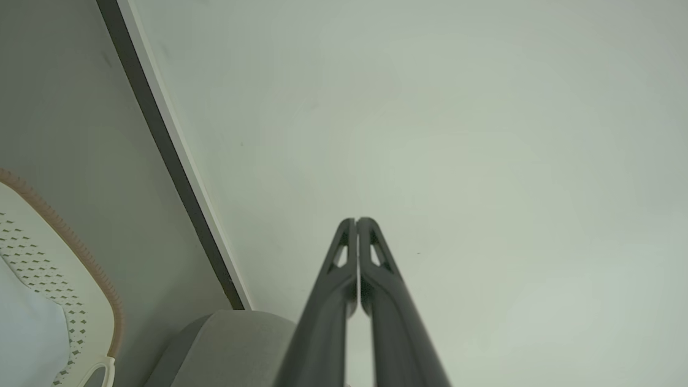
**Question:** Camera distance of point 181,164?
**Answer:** Approximately 706 millimeters.

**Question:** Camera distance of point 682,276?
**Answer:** Approximately 778 millimeters.

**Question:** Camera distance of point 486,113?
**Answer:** Approximately 603 millimeters.

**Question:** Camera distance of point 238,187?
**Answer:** Approximately 743 millimeters.

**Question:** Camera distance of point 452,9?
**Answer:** Approximately 515 millimeters.

